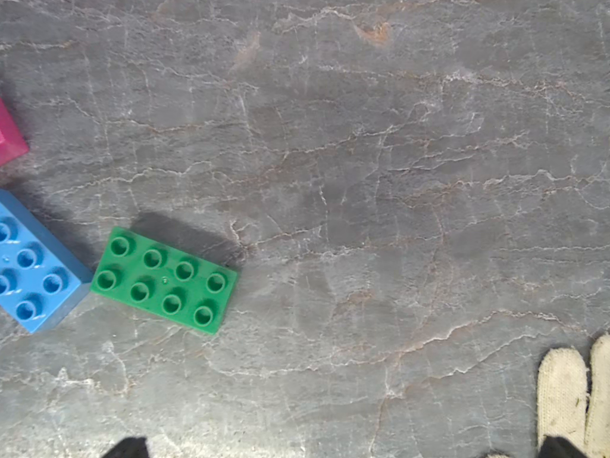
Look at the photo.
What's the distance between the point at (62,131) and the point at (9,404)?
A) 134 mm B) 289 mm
A) 134 mm
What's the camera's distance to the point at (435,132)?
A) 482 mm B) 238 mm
B) 238 mm
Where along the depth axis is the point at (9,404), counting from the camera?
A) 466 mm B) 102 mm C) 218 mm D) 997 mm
C) 218 mm
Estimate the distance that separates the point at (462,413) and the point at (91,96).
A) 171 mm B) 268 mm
B) 268 mm
